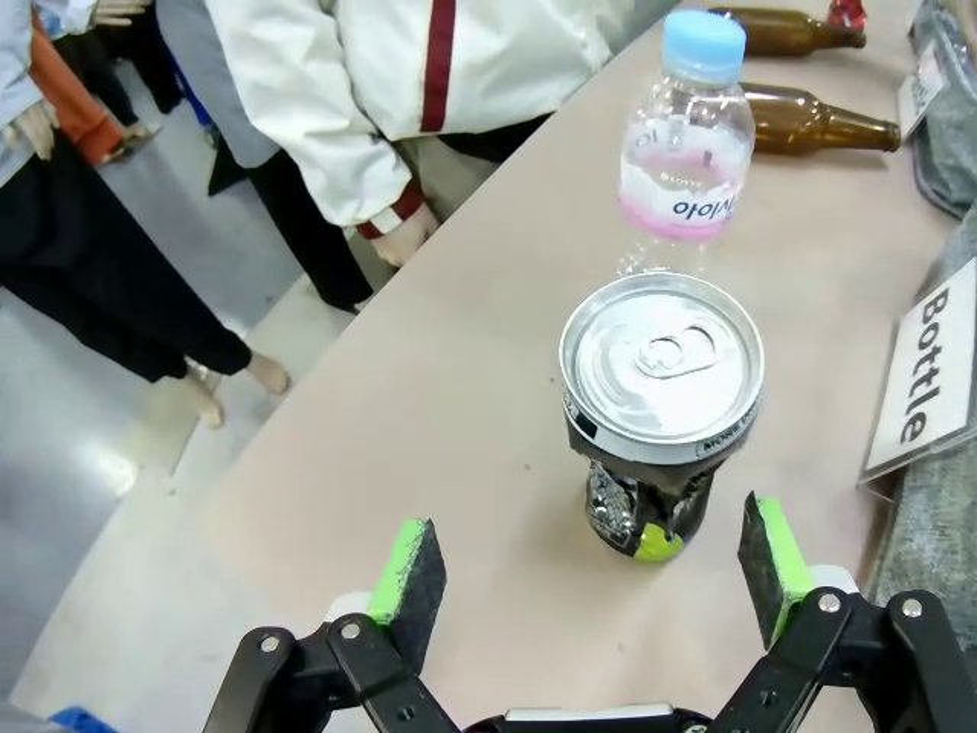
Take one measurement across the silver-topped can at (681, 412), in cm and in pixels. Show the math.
True size: about 5.1 cm
Edges: (566, 422), (757, 407)
Apparent size = sqrt((757 - 566)^2 + (422 - 407)^2) = 192 px
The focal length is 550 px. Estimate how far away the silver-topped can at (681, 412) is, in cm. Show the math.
Distance from the camera = focal length * true size / apparent size = 550 * 5.1 / 192 = 14.6 cm
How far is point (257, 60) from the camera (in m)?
0.439
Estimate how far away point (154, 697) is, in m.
1.014
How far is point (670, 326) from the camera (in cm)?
14.3
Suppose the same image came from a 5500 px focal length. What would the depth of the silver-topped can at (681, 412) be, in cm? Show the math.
Distance from the camera = focal length * true size / apparent size = 5500 * 5.1 / 192 = 146.1 cm
